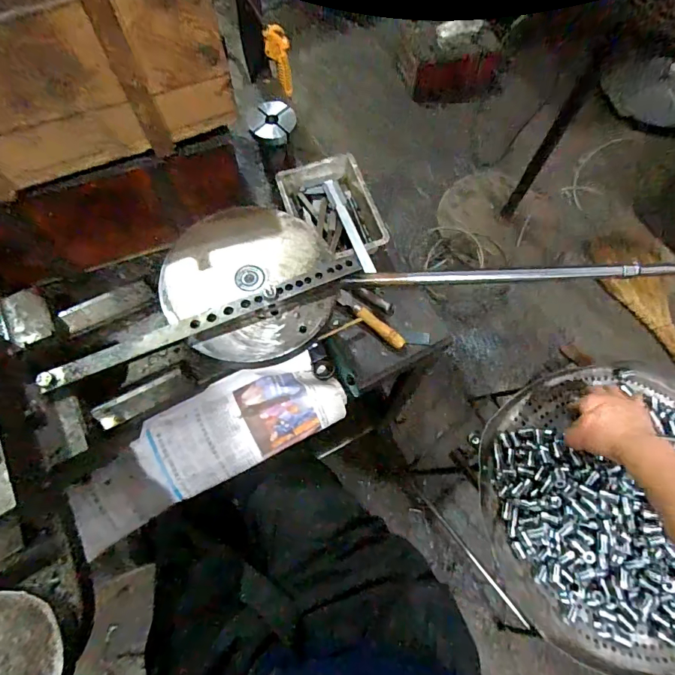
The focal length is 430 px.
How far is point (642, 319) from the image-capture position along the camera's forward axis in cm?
139.6

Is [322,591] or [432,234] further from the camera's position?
[432,234]

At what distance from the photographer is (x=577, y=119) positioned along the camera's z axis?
153.0 cm

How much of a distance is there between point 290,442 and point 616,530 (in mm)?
413

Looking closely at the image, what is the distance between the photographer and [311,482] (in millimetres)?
528

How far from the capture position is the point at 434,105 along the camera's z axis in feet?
5.32

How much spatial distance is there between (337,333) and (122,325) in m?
0.26

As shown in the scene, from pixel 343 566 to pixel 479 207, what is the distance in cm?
141.0

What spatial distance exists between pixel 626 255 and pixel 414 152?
91.5 cm

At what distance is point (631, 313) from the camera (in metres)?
1.40

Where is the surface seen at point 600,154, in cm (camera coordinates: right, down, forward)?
(96.8, -67.4, 157.2)

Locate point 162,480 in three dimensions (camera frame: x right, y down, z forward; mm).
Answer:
(-205, 168, 500)

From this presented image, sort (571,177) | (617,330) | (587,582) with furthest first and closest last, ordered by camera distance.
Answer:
(571,177) > (617,330) > (587,582)

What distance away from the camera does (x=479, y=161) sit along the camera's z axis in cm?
162.5

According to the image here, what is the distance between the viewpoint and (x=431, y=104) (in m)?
1.62

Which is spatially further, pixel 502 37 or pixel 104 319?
pixel 502 37

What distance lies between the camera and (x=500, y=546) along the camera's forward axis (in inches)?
21.23

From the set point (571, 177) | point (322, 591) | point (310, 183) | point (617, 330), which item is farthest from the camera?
point (571, 177)

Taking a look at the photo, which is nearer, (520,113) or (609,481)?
(609,481)

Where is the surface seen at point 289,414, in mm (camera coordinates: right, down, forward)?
(-59, 95, 527)

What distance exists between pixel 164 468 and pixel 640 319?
151.0cm

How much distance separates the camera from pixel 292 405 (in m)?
0.53

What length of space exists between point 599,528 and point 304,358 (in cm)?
42.2
